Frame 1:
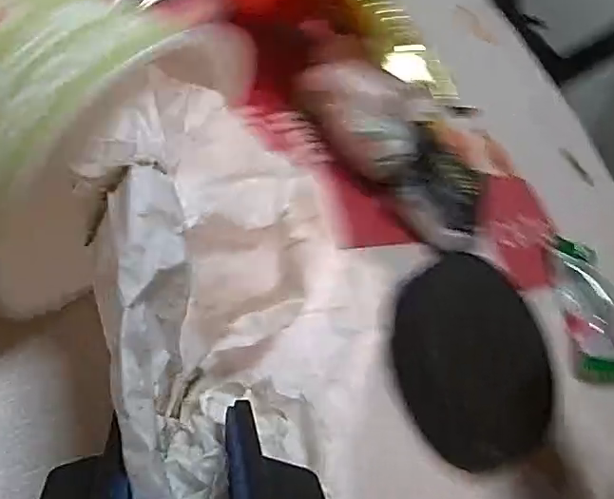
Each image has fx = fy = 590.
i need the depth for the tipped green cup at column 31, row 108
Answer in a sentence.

The estimated depth of the tipped green cup at column 31, row 108 from the camera is 96 millimetres.

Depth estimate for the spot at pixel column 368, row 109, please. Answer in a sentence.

Along the camera's viewing axis, the spot at pixel column 368, row 109 is 253 millimetres out.

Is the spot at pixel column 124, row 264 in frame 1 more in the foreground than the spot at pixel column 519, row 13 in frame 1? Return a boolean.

true

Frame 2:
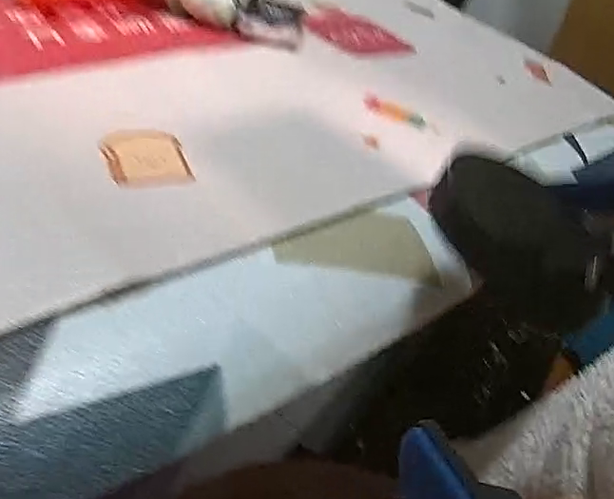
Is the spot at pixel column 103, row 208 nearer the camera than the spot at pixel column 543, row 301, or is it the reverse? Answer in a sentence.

Of the spot at pixel column 103, row 208 and the spot at pixel column 543, row 301, the shallower in depth is the spot at pixel column 543, row 301.

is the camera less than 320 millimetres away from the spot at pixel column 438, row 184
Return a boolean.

true

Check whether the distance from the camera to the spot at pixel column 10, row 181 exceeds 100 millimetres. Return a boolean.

true

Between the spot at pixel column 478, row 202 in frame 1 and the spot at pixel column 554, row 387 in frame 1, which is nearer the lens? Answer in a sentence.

Weighing the spot at pixel column 554, row 387 in frame 1 against the spot at pixel column 478, row 202 in frame 1 for camera distance, the nearer is the spot at pixel column 554, row 387 in frame 1.

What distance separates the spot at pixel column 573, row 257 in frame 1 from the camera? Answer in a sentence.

From where the picture was taken, the spot at pixel column 573, row 257 in frame 1 is about 351 millimetres away.

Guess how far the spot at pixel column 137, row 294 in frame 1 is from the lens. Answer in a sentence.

From where the picture was taken, the spot at pixel column 137, row 294 in frame 1 is about 102 millimetres away.

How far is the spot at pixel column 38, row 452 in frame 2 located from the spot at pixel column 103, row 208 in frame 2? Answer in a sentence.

As the crow flies, the spot at pixel column 38, row 452 in frame 2 to the spot at pixel column 103, row 208 in frame 2 is 116 millimetres.

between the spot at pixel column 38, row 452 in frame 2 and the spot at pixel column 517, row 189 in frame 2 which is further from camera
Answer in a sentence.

Seen from the camera, of the spot at pixel column 38, row 452 in frame 2 and the spot at pixel column 517, row 189 in frame 2 the further one is the spot at pixel column 517, row 189 in frame 2.

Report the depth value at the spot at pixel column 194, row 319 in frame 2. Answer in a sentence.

The camera sees the spot at pixel column 194, row 319 in frame 2 at a depth of 217 millimetres.

